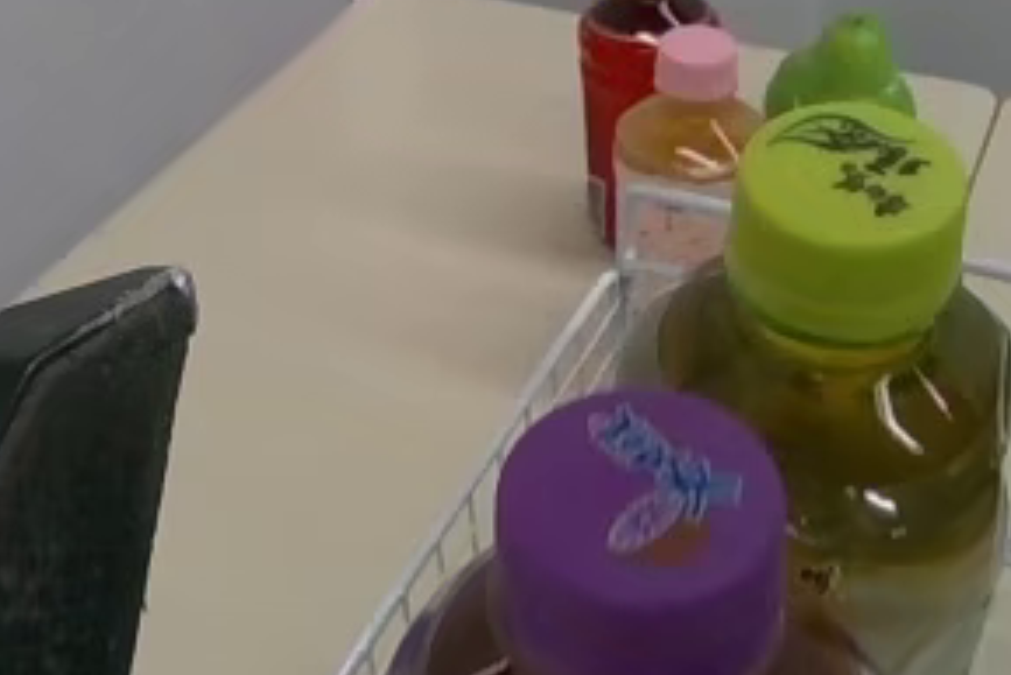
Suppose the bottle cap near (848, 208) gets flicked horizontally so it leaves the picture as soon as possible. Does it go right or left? right
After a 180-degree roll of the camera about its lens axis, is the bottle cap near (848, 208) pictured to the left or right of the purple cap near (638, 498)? left
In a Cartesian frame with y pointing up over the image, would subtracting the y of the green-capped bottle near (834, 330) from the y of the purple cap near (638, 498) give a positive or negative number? negative
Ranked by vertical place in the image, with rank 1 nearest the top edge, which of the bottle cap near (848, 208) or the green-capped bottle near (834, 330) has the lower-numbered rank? the bottle cap
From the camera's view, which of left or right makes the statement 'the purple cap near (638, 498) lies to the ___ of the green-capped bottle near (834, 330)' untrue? right
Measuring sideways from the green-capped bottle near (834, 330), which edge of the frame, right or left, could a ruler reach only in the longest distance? left
